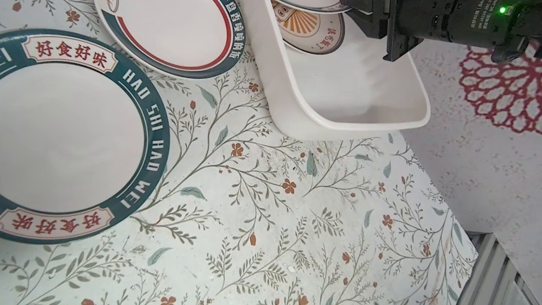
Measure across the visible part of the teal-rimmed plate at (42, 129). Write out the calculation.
Physical size ≈ 18.2 cm
Opposite edges: (42, 29), (42, 243)
Apparent size = 243 - 29 = 214 px
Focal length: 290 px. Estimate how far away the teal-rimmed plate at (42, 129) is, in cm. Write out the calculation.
Depth = focal length * physical size / apparent size = 290 * 18.2 / 214 = 24.7 cm
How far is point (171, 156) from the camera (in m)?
0.302
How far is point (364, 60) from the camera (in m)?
0.482
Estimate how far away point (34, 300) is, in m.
0.214
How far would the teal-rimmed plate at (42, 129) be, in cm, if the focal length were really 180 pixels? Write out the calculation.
Depth = focal length * physical size / apparent size = 180 * 18.2 / 214 = 15.3 cm
